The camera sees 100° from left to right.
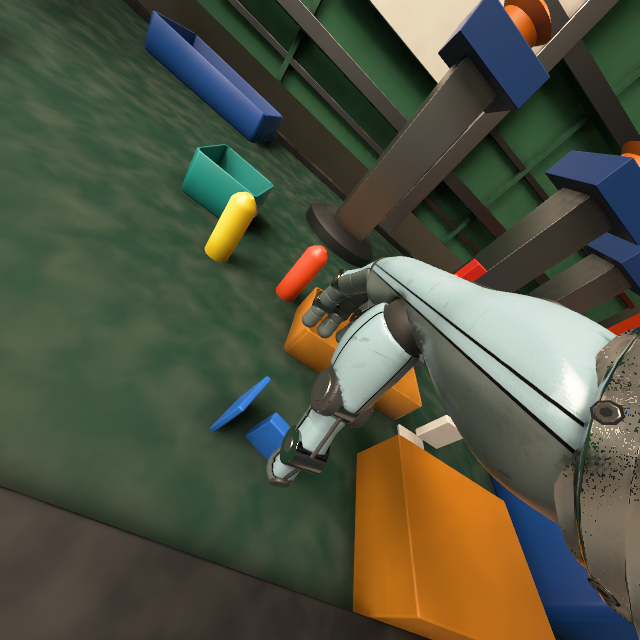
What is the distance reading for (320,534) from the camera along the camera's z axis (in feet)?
0.813

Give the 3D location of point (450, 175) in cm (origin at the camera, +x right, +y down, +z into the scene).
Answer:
(75.7, -83.9, 154.7)

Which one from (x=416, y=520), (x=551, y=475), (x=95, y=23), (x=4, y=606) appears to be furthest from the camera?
(x=95, y=23)

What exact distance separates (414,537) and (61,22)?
3.372 feet

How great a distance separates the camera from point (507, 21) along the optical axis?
45.7cm

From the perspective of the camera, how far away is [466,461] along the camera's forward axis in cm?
49.1

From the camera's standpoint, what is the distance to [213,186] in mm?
427

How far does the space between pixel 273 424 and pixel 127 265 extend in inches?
9.25

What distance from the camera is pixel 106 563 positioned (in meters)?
0.143

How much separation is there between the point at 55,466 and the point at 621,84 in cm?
235.8

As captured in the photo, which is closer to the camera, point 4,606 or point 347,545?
point 4,606

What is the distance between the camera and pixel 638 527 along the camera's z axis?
0.114 ft

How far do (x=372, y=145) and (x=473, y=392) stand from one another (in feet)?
6.150

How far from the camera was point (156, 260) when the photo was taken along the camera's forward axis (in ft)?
1.054

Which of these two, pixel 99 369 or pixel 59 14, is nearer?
pixel 99 369

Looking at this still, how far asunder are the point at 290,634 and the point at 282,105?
13.618 feet

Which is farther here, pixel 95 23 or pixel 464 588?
pixel 95 23

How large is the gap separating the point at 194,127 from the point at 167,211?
1.291 feet

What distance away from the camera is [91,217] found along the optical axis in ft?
0.985

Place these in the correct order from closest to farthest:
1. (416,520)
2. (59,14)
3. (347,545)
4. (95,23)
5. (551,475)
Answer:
(551,475)
(416,520)
(347,545)
(59,14)
(95,23)

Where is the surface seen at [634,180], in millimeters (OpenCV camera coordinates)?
(584, -259, 495)

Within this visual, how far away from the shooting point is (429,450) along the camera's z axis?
0.438 metres

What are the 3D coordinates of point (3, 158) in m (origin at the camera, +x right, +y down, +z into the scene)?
(-0.328, -0.167, 0.276)
